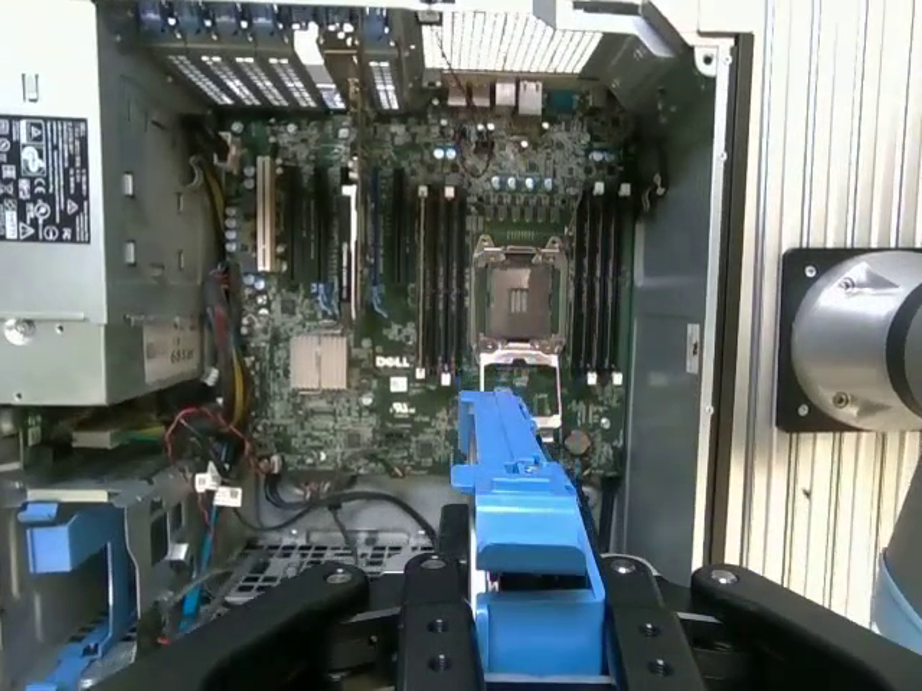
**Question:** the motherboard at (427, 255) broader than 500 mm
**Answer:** No.

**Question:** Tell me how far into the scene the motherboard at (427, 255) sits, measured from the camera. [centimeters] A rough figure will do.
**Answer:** 46

